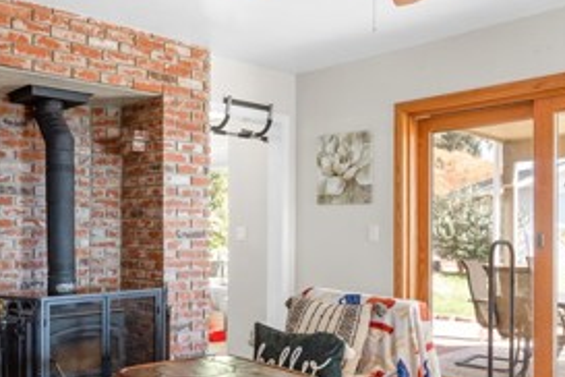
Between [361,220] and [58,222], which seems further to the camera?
[361,220]

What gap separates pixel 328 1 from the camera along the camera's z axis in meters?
3.50

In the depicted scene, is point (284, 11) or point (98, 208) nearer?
point (284, 11)

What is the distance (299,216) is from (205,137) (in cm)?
109

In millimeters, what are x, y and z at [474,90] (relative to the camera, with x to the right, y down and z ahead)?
(1217, -606, 3918)

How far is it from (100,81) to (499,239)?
2692mm

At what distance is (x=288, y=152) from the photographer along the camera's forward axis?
5.02 meters

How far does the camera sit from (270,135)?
5.08 meters

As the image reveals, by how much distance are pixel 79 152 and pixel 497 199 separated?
2.86 metres

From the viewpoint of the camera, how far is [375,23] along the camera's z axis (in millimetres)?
3838

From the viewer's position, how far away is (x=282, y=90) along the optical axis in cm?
504

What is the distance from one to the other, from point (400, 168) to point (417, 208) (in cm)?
30

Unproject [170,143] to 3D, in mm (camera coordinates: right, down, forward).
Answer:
(-755, -288, 4165)

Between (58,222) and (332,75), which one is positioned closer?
(58,222)

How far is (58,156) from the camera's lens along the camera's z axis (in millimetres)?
3774

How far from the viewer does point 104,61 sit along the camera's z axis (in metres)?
3.86

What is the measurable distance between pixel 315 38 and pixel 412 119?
88 cm

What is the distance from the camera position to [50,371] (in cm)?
331

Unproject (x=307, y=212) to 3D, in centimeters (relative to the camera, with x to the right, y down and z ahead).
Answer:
(20, 21, 492)

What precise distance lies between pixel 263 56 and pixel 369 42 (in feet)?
2.69

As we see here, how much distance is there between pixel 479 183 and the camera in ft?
13.2
